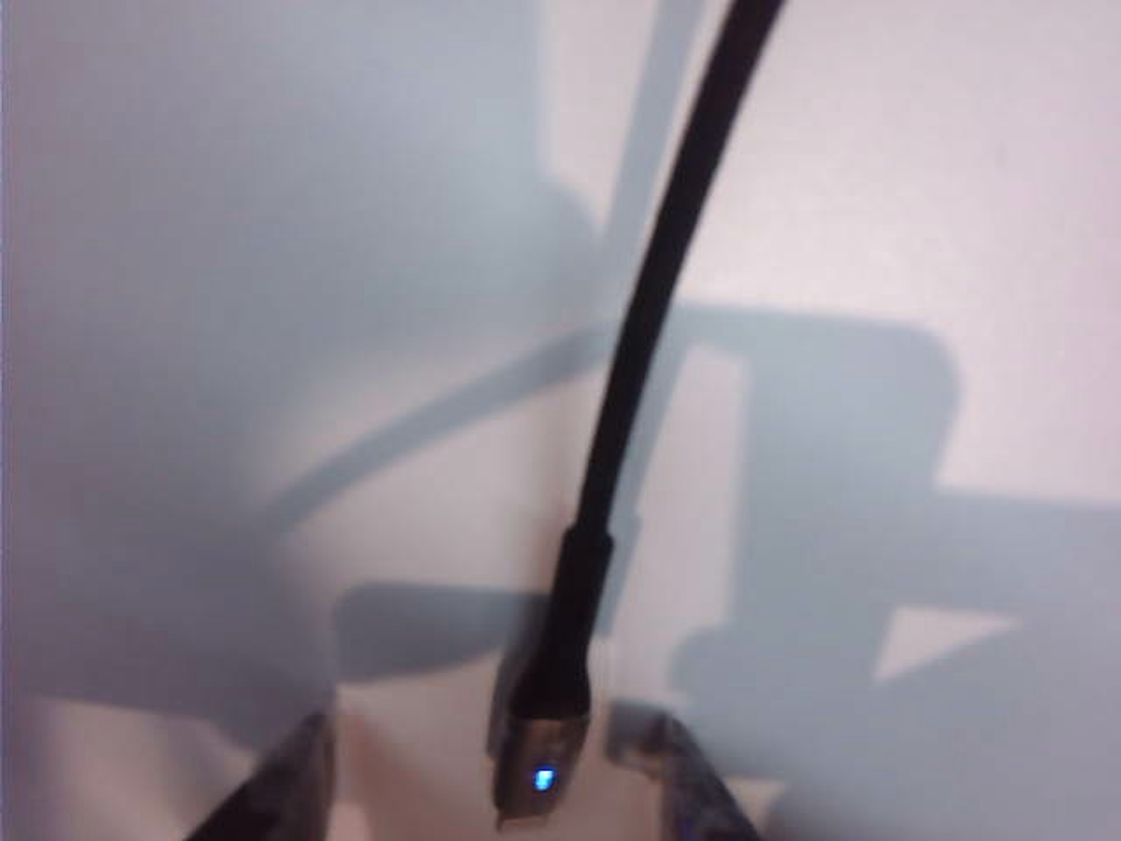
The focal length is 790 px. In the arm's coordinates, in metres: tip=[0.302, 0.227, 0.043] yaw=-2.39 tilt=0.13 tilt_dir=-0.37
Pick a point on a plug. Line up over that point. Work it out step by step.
Plug: pixel (547, 738)
Going straight down, the gripper lands at: (499, 711)
Gap right in the image ~ 0.006 m
Gap up in the image ~ -0.002 m
Image right, in the arm's axes = (cos(yaw), sin(yaw)) = (cos(-2.39), sin(-2.39)) = (-0.731, -0.683)
Image up, in the arm's axes = (-sin(yaw), cos(yaw)) = (0.683, -0.731)
Move = gap right * image right + gap up * image up = 0.006 * (-0.731, -0.683) + (-0.002) * (0.683, -0.731) = (-0.006, -0.003) m
New position = tip + move = (0.302, 0.227) + (-0.006, -0.003) = (0.296, 0.224) m
Length of the move = sqrt((-0.006)**2 + (-0.003)**2) = 0.007 m
Lined up already (within 0.02 m)? 0.007 < 0.02, so yes
